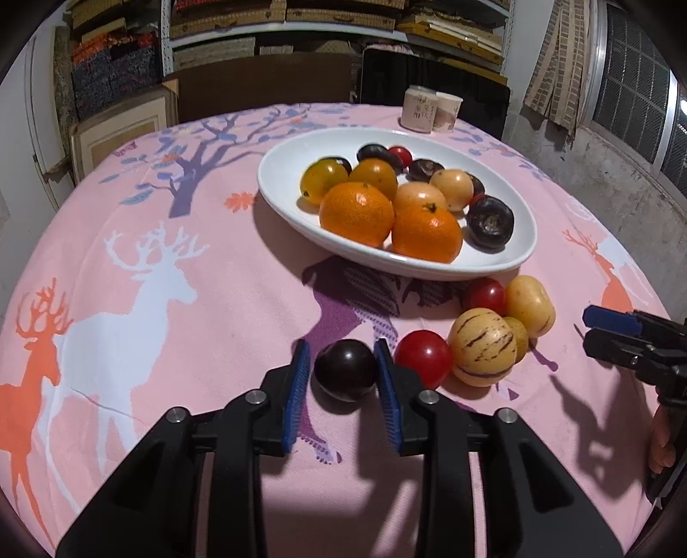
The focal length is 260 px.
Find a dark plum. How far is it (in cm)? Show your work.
Position in the image: (344, 370)
Opposite edges: (320, 388), (373, 353)
Apparent span = √((373 − 320)² + (388 − 353)²) = 64 px
Real span ≈ 2.7 cm
Depth = focal length × real span / apparent span = 260 × 2.7 / 64 = 11.0 cm
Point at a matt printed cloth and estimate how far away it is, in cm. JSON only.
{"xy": [214, 274], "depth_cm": 16.5}
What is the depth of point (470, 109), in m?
1.152
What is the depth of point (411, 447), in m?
0.063
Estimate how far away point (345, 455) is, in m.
0.102
